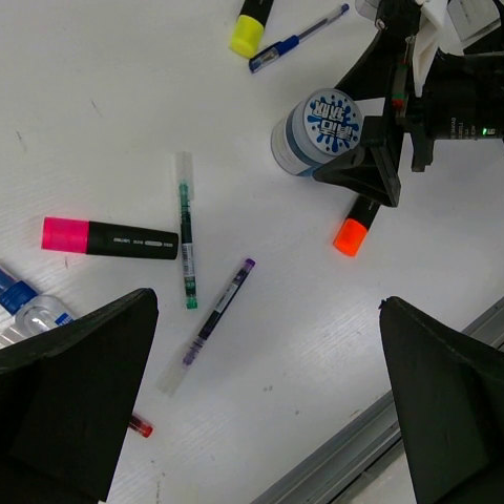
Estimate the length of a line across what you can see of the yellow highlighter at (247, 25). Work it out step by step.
Actual size ≈ 2.5 cm
Edges: (238, 22), (262, 30)
Size in pixels = sqrt((262 - 238)^2 + (30 - 22)^2) = 25 px
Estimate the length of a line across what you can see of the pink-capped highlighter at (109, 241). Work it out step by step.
Actual size ≈ 2.5 cm
Edges: (108, 255), (112, 225)
Size in pixels = sqrt((112 - 108)^2 + (255 - 225)^2) = 30 px
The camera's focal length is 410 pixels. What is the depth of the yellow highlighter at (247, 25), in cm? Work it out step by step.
Depth = focal length * actual size / size in pixels = 410 * 2.5 / 25 = 41.0 cm
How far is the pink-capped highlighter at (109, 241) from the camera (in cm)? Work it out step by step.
Depth = focal length * actual size / size in pixels = 410 * 2.5 / 30 = 34.2 cm
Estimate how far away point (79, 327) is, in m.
0.105
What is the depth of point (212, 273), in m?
0.381
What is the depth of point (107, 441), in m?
0.112
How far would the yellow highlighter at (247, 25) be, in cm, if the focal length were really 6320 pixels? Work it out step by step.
Depth = focal length * actual size / size in pixels = 6320 * 2.5 / 25 = 632.0 cm
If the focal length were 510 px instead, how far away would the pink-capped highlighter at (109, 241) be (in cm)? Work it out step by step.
Depth = focal length * actual size / size in pixels = 510 * 2.5 / 30 = 42.5 cm
